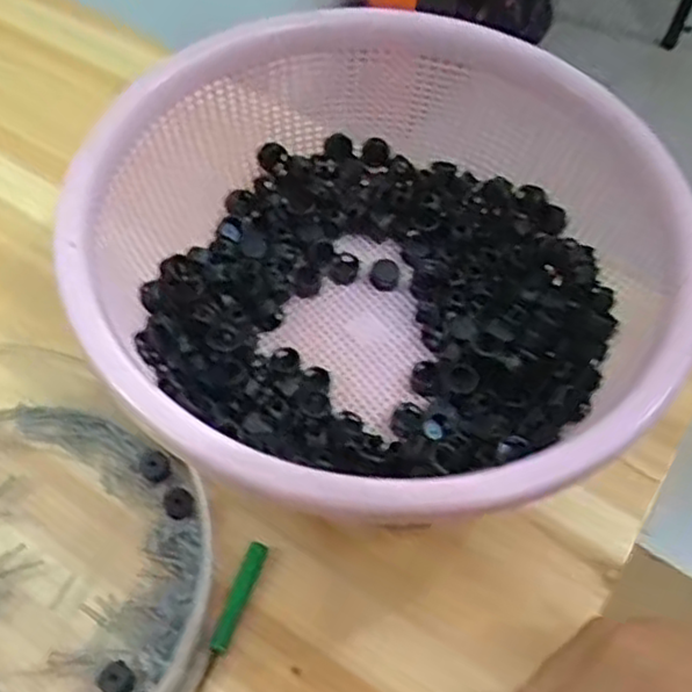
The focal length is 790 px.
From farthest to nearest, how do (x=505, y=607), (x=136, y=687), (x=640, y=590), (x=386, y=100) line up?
(x=640, y=590) > (x=386, y=100) > (x=505, y=607) > (x=136, y=687)

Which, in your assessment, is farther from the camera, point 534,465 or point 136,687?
point 136,687

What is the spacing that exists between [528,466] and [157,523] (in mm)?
176

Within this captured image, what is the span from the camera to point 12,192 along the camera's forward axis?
47.6 centimetres

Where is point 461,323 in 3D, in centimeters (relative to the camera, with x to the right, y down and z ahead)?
(6.2, -1.2, 42.2)

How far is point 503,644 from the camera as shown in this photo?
346 millimetres

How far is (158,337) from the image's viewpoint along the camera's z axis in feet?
1.27

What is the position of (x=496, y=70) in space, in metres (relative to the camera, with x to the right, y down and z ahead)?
(0.079, -0.145, 0.416)

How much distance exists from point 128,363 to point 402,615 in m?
0.17

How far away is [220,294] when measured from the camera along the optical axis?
16.41 inches

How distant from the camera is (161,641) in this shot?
0.33 metres

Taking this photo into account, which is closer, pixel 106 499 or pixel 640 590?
pixel 106 499

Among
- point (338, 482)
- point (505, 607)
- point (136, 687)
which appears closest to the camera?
point (338, 482)

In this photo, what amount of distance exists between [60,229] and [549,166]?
10.34 inches

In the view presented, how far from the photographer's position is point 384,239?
459mm

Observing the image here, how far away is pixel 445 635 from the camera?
348 millimetres

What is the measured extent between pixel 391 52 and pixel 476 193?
3.58 inches

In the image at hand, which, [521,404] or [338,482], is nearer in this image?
[338,482]

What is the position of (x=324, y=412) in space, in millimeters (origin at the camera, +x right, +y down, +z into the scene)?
(-11, 33, 383)

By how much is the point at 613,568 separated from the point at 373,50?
0.29 metres

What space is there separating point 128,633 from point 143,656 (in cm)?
1.3

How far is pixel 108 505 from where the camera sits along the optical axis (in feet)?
1.21

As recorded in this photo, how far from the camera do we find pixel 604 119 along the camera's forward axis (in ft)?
1.27
